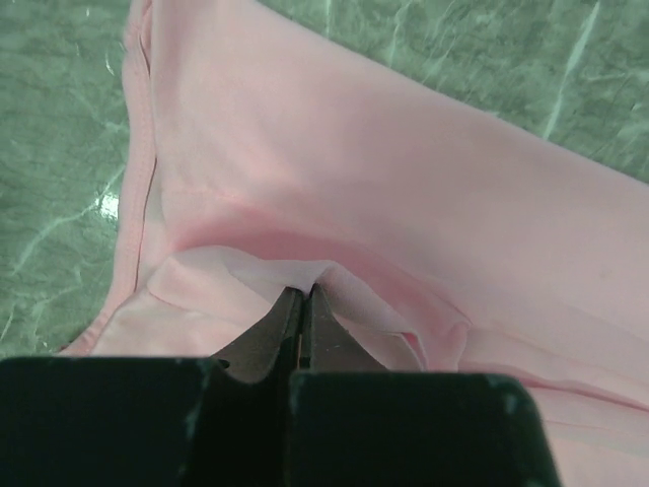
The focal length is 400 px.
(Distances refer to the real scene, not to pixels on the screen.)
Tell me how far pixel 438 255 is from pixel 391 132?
7.3cm

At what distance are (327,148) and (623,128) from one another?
15.7 cm

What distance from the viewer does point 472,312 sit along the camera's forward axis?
0.767ft

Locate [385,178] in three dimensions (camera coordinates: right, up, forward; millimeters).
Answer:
(33, 36, 209)

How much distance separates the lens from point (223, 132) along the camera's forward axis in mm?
197

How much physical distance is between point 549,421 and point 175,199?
0.876ft

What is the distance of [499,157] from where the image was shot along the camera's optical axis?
209mm

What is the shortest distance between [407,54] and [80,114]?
0.161m

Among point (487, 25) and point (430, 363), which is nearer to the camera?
point (487, 25)

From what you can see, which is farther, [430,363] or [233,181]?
[430,363]

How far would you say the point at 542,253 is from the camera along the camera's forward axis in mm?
227

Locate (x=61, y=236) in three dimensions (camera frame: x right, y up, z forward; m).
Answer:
(-0.139, 0.005, 0.209)

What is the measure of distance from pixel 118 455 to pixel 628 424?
0.333m

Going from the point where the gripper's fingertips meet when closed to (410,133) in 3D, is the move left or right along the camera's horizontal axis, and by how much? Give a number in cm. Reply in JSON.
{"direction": "right", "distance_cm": 5.0}

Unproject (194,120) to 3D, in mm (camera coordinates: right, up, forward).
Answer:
(-63, 62, 194)

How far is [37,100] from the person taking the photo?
188mm

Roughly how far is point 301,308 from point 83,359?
8.6 cm

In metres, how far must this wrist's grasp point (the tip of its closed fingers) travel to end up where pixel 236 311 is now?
0.074

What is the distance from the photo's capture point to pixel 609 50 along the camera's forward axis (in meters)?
0.195

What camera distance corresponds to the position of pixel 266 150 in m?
0.201

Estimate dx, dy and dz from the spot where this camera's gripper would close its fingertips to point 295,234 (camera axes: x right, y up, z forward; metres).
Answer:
(-0.009, 0.024, 0.066)

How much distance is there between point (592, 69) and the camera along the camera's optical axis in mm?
197

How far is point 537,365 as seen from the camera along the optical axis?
246 mm

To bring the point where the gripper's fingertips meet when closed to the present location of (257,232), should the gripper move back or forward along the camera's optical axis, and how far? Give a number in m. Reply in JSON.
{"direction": "forward", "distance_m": 0.064}

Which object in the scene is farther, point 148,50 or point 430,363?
point 430,363
